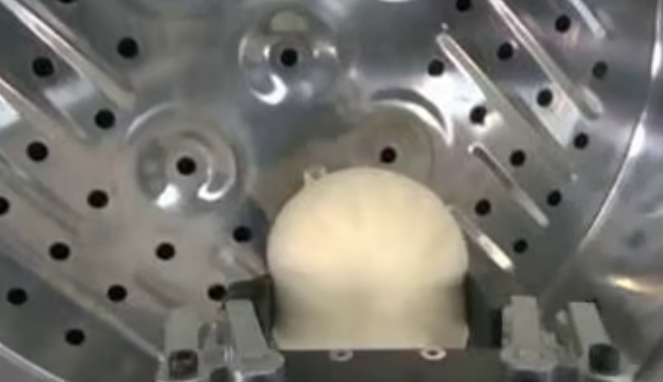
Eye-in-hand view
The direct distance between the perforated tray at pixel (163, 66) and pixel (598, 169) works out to 17.0cm.
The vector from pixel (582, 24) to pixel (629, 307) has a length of 10.5cm.
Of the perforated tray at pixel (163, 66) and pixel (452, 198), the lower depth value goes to the perforated tray at pixel (163, 66).
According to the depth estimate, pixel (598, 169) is 25.1cm from the camera.
